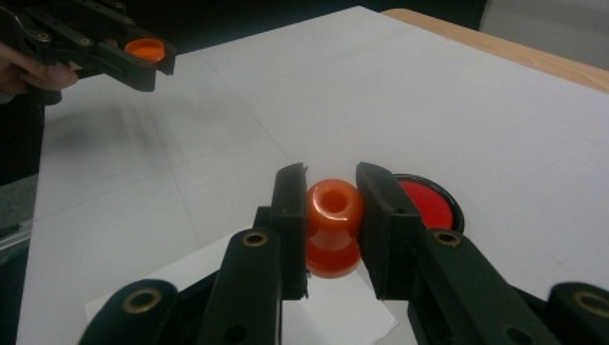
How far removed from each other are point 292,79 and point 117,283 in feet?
0.896

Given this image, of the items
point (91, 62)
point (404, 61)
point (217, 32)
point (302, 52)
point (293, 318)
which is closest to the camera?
point (293, 318)

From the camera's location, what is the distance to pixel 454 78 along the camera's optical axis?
34.6 centimetres

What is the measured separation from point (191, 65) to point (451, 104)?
0.328 meters

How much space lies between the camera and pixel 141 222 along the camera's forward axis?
0.231 metres

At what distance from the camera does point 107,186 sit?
0.859ft

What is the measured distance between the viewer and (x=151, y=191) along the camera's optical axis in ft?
0.828

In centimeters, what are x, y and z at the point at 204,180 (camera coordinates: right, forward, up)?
(-8.2, 25.8, -0.7)

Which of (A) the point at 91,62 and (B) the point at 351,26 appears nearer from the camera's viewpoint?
(A) the point at 91,62

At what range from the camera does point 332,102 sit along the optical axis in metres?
0.329

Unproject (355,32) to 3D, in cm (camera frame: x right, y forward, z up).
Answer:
(7.7, 46.4, 20.8)

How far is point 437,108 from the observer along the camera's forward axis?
306 mm

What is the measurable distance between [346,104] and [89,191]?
0.248 meters

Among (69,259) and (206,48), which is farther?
(206,48)

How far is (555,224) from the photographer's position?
0.657 ft

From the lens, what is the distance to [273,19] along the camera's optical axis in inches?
21.33
